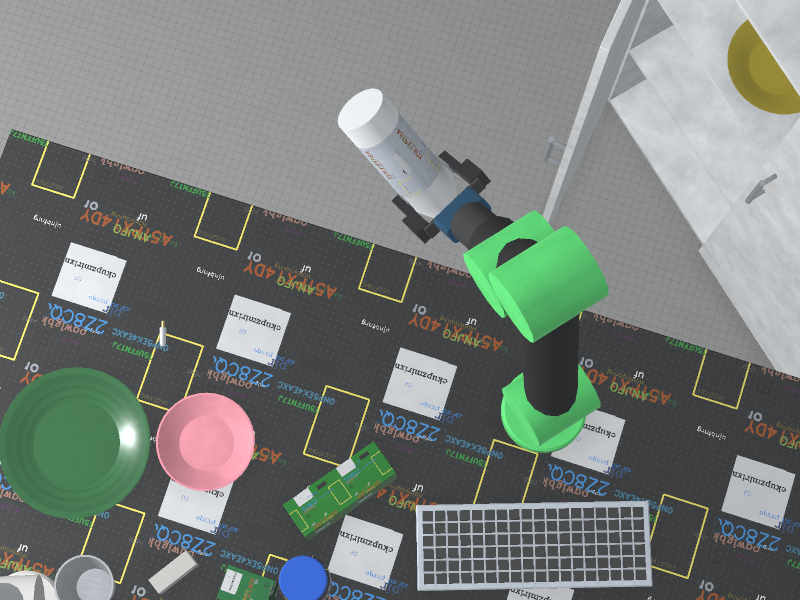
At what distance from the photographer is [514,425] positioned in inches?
107.55

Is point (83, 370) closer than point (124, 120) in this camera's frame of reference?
Yes

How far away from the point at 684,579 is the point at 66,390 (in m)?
0.999

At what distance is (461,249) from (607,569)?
108.5cm

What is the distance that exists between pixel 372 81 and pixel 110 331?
1.123m

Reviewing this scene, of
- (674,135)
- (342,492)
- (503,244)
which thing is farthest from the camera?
(674,135)

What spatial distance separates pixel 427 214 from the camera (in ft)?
8.477

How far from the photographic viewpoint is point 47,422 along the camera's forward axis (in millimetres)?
2763

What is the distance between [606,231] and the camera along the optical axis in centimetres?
365.4

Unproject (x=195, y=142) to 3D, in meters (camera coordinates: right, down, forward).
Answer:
(-0.425, -0.327, 3.689)

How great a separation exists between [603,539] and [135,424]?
742 millimetres

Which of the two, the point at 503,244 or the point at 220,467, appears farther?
the point at 220,467

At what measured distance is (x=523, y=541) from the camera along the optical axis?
8.910ft

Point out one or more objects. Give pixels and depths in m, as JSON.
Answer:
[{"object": "keyboard", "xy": [533, 545], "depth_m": 2.718}, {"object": "bottle", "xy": [397, 152], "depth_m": 2.493}]

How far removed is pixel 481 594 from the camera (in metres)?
2.717

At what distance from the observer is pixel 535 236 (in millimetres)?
2283

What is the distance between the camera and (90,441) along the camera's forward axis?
275.7 centimetres

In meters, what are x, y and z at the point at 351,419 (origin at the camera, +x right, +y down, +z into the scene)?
(-0.076, 0.186, 2.768)
